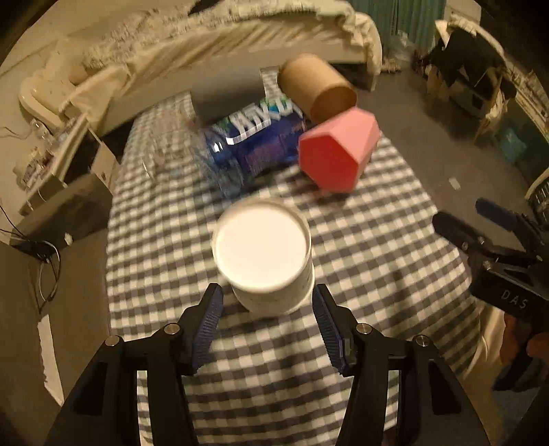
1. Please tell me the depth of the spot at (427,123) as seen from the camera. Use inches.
39.0
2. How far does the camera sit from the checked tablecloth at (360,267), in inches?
7.0
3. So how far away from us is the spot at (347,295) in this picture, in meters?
0.169
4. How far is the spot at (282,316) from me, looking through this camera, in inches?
6.6
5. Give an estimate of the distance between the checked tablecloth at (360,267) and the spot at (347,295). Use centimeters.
2.8
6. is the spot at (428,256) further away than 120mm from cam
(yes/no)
yes
